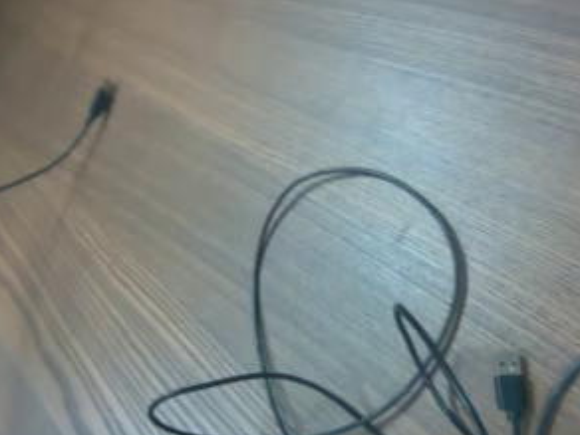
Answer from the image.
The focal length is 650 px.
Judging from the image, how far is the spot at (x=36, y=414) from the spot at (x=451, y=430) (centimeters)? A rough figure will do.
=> 37 cm
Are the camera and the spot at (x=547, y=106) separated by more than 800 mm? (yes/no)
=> no
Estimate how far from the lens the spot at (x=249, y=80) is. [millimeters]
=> 520 mm
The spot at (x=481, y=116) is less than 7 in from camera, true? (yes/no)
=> no
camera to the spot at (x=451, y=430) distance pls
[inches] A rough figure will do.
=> 13 in
